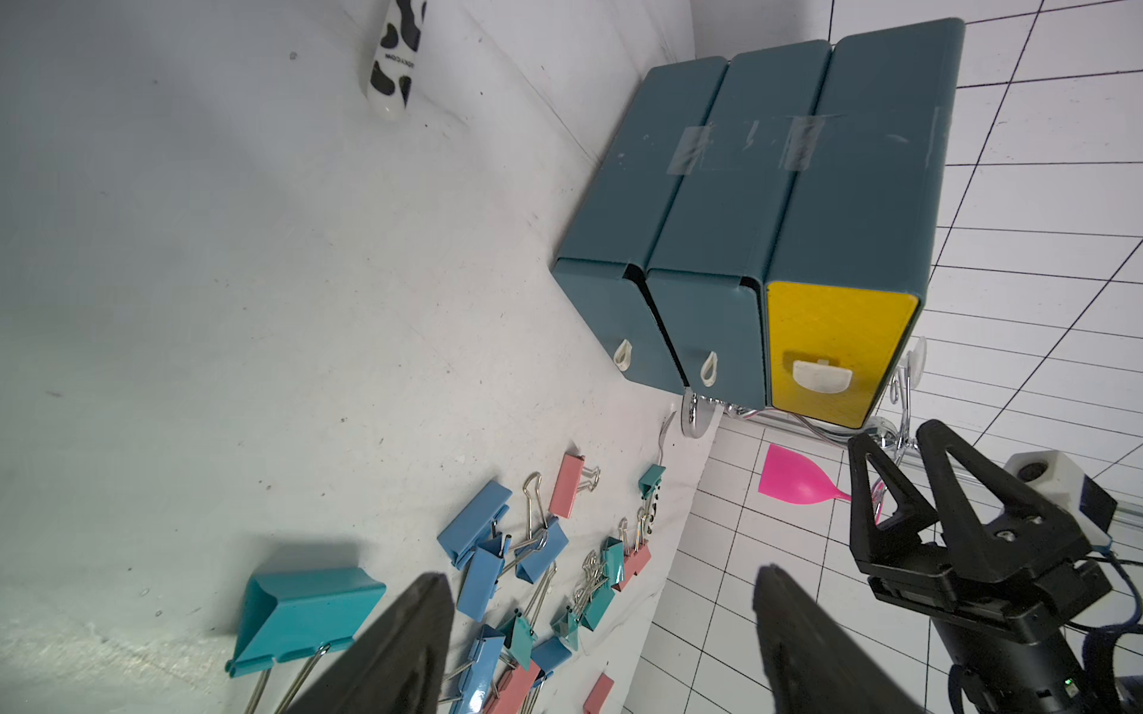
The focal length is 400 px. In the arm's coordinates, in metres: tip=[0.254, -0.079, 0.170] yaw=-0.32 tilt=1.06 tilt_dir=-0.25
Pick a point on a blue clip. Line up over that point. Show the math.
Blue clip: at (486, 509)
Spot straight below the gripper: (266, 413)
Gap right in the picture ≈ 0.092 m
Gap up in the picture ≈ -0.114 m
Picture right, in the arm's axes = (cos(yaw), sin(yaw)) = (cos(-0.32), sin(-0.32)) = (0.949, -0.315)
Picture up, in the arm's axes = (-sin(yaw), cos(yaw)) = (0.315, 0.949)
Move = gap right * picture right + gap up * picture up = 0.092 * (0.949, -0.315) + (-0.114) * (0.315, 0.949) = (0.051, -0.137) m
New position = tip + move = (0.254, -0.079) + (0.051, -0.137) = (0.305, -0.216) m
Length of the move = sqrt(0.051^2 + (-0.137)^2) = 0.146 m
Lined up to begin with (within 0.02 m)? 0.146 >= 0.02, so no
